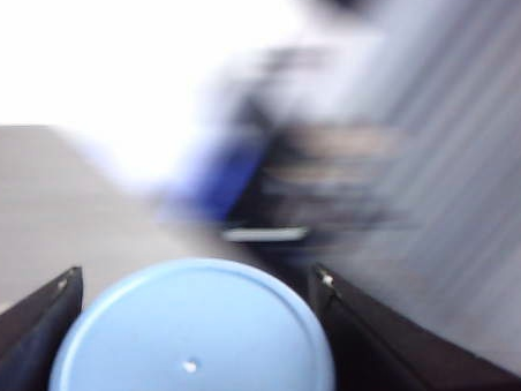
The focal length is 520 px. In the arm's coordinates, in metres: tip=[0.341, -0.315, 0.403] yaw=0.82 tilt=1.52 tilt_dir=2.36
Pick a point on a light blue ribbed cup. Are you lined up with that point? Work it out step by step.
Light blue ribbed cup: at (198, 355)
Where the gripper would land, going straight down: below the picture
Gap right in the picture ~ -0.003 m
Gap up in the picture ~ -0.034 m, after correcting for the viewing angle (in raw pixels, the point is above the landing spot)
Picture right, in the arm's axes = (cos(yaw), sin(yaw)) = (cos(0.82), sin(0.82)) = (0.682, 0.731)
Picture up, in the arm's axes = (-sin(yaw), cos(yaw)) = (-0.731, 0.682)
Move = gap right * picture right + gap up * picture up = -0.003 * (0.682, 0.731) + (-0.034) * (-0.731, 0.682) = (0.023, -0.025) m
Target = tip + move = (0.341, -0.315) + (0.023, -0.025) = (0.364, -0.340) m
Distance to move = sqrt(0.023**2 + (-0.025)**2) = 0.034 m
Lined up (within 0.02 m)? 0.034 >= 0.02, so no
